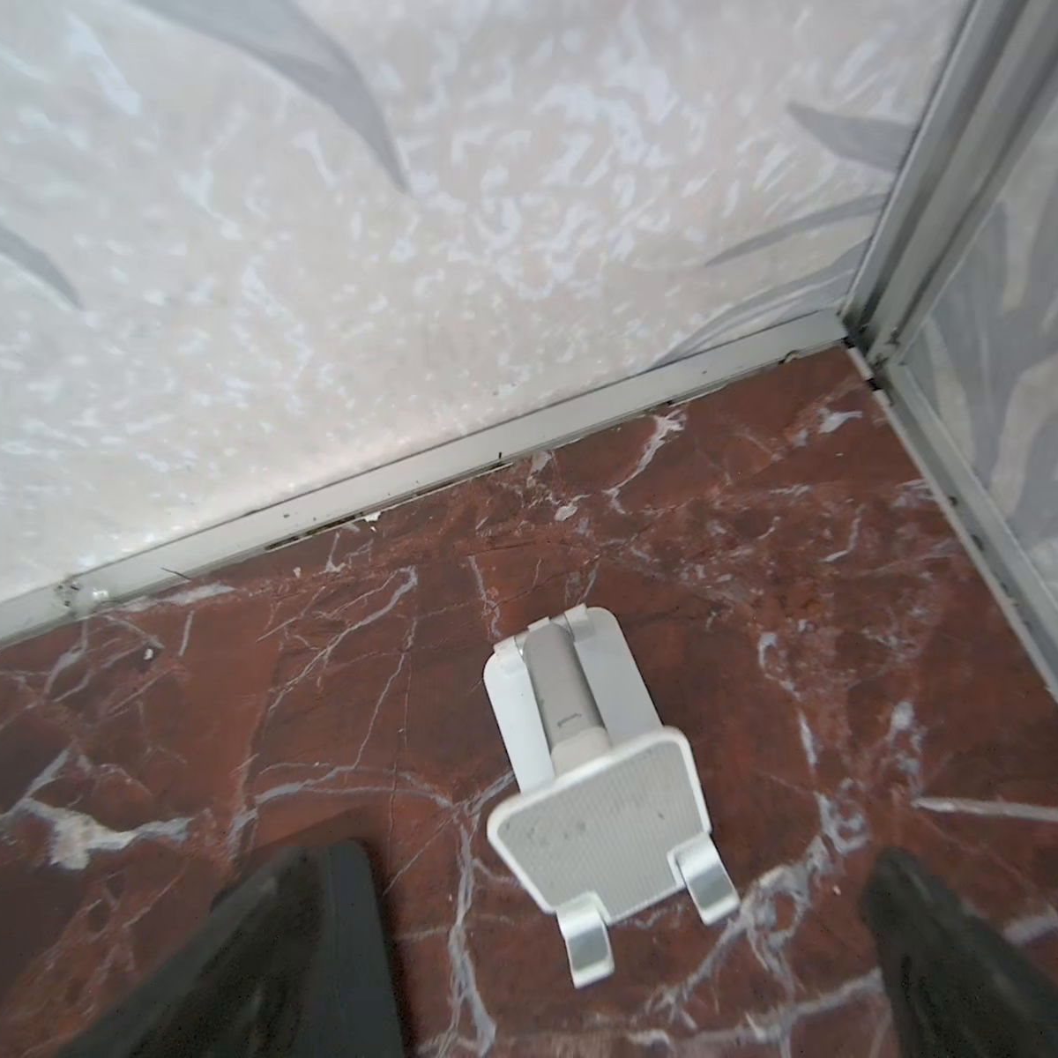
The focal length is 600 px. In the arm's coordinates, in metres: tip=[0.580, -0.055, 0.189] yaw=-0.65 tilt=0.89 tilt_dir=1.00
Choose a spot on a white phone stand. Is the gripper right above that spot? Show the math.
White phone stand: at (601, 826)
Where the gripper would land: (615, 845)
Offset right in the picture ≈ -0.004 m
Offset up in the picture ≈ 0.005 m
Picture right, in the arm's axes = (cos(yaw), sin(yaw)) = (cos(-0.65), sin(-0.65)) = (0.796, -0.605)
Picture up, in the arm's axes = (-sin(yaw), cos(yaw)) = (0.605, 0.796)
Move = offset right * picture right + offset up * picture up = -0.004 * (0.796, -0.605) + 0.005 * (0.605, 0.796) = (0.000, 0.006) m
Target = tip + move = (0.580, -0.055) + (0.000, 0.006) = (0.580, -0.049) m
Distance to move = sqrt(0.000^2 + 0.006^2) = 0.006 m
Lined up (within 0.02 m)? 0.006 < 0.02, so yes
